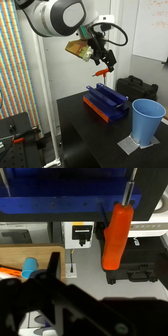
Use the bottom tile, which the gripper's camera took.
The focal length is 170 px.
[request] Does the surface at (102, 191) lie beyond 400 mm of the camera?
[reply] No.
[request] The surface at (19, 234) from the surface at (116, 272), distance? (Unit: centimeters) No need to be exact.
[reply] About 70 cm.
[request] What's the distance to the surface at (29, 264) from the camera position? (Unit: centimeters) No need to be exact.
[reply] About 76 cm.
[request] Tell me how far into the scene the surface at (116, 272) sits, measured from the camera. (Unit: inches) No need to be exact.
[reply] About 42 in.
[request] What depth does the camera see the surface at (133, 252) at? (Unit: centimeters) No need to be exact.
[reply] About 105 cm.
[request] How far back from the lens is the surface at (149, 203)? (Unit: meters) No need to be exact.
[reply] About 0.32 m.
